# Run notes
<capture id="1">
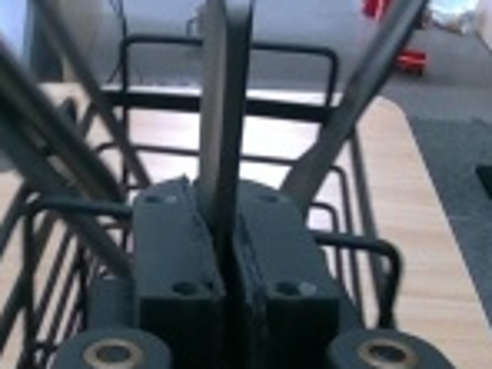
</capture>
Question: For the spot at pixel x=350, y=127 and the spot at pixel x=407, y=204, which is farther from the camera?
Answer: spot at pixel x=407, y=204

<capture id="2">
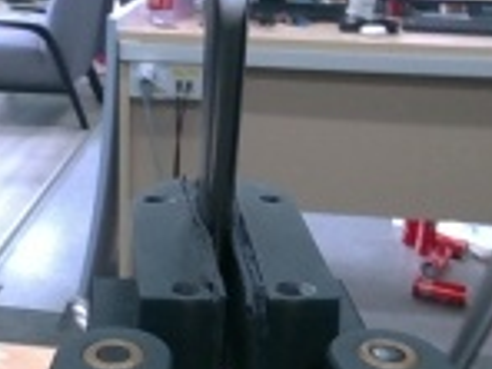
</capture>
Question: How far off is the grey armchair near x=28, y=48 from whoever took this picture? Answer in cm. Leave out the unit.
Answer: 327.0

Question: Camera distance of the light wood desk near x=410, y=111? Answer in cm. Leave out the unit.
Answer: 167.9

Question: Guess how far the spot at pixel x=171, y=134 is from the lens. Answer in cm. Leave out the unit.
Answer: 168.4

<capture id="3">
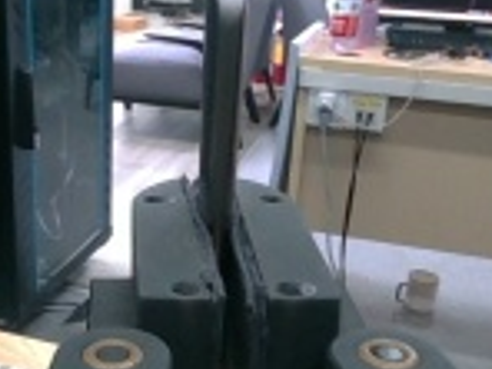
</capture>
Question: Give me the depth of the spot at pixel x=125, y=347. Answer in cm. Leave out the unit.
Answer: 7.2

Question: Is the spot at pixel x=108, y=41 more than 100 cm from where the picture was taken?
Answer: Yes

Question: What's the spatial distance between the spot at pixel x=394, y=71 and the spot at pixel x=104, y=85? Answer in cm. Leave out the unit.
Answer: 87.4

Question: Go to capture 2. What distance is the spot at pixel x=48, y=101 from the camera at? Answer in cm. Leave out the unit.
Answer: 395.7

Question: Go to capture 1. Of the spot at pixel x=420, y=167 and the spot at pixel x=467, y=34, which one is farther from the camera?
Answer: spot at pixel x=467, y=34

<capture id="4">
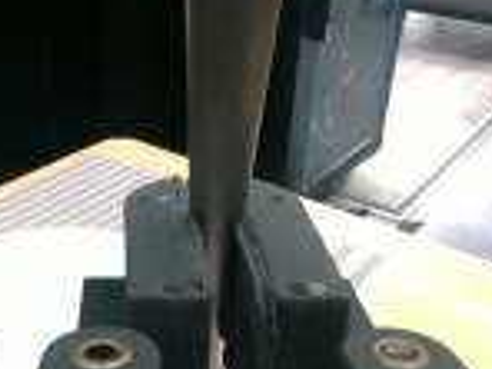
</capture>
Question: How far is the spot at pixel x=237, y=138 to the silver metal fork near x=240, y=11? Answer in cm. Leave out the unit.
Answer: 1.7

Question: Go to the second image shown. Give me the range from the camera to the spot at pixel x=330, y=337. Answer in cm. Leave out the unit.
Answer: 8.0

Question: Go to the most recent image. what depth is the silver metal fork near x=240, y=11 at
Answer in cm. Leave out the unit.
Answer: 6.9

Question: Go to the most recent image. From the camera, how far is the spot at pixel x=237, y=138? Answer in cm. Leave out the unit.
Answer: 8.2

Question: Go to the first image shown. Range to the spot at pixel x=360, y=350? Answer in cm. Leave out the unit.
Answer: 7.5

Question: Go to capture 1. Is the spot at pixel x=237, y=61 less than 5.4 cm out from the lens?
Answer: No

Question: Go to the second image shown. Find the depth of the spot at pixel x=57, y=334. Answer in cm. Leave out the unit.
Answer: 177.9

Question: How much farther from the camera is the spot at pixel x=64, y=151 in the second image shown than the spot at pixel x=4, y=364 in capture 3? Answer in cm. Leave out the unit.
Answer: 255.1

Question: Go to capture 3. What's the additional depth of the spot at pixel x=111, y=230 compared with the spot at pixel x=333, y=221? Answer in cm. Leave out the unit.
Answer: 53.9

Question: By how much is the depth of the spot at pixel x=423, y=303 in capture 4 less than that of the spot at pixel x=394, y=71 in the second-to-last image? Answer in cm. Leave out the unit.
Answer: 110.5

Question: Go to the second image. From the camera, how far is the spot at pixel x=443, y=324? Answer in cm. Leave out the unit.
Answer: 197.5

